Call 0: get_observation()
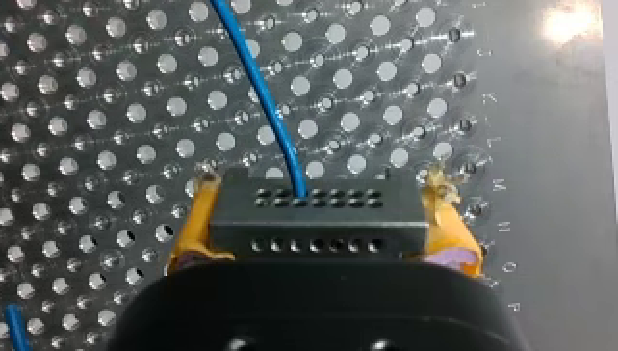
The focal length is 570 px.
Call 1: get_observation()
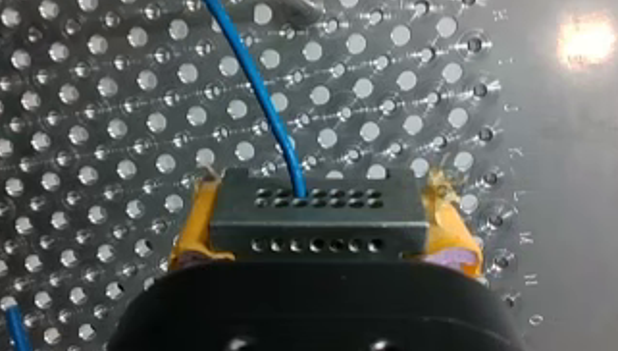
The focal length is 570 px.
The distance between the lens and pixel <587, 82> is 250 mm.
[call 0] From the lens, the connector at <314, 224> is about 120 mm away.
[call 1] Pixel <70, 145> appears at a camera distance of 287 mm.
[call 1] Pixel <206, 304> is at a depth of 79 mm.
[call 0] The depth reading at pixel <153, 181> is 285 mm.
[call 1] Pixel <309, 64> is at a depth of 264 mm.
